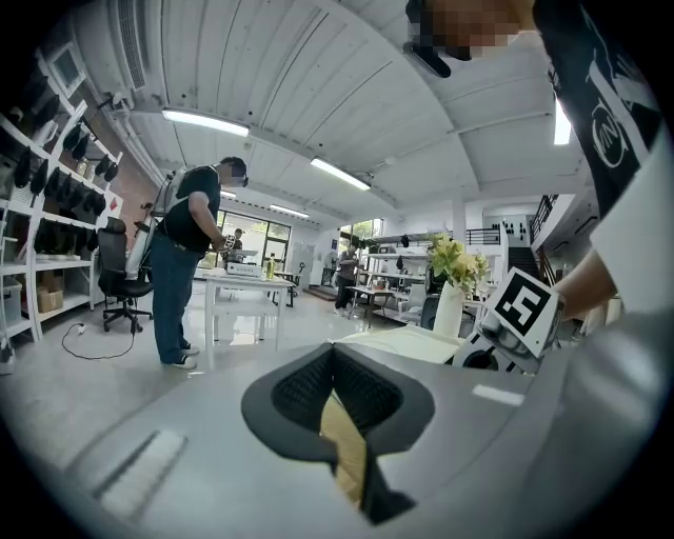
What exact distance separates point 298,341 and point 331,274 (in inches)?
147.16

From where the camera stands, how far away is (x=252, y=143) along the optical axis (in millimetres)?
2339

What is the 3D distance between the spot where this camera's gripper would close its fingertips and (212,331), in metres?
1.23

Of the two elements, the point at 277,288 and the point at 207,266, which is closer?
the point at 277,288

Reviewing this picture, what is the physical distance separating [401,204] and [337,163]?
208.4 centimetres

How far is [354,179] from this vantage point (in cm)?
269.7

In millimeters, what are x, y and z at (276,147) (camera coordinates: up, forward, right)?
(1969, 2181, -950)

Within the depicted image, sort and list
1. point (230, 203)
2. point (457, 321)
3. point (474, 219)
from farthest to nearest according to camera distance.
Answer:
point (474, 219), point (230, 203), point (457, 321)

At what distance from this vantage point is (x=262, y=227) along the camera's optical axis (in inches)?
203.14

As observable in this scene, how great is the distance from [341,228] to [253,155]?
11.423ft

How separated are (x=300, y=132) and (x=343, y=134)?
2.283 ft

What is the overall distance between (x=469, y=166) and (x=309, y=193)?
150.77 inches

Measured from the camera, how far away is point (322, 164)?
2.35 m

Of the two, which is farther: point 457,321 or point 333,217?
point 333,217

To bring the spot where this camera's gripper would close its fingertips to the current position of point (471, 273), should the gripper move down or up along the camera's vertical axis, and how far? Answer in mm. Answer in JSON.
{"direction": "up", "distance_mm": 36}

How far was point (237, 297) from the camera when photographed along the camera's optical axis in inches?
49.32

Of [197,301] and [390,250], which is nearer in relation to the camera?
[197,301]

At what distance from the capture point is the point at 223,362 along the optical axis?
119.0 centimetres

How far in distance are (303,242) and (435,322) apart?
5410 mm

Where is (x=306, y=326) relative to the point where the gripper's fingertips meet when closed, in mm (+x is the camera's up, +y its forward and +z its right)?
(-969, 2469, -467)

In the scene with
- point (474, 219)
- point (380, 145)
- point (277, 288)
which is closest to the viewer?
point (277, 288)

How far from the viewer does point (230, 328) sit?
6.227ft

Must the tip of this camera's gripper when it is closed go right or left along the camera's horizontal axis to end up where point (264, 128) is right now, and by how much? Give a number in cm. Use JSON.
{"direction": "left", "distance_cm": 112.6}

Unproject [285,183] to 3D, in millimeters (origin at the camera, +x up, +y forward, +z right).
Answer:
(2214, 3848, -1276)

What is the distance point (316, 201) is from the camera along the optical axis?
479.3cm

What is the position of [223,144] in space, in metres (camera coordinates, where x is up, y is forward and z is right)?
(2.393, 2.270, -2.153)

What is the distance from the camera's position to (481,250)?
6.44m
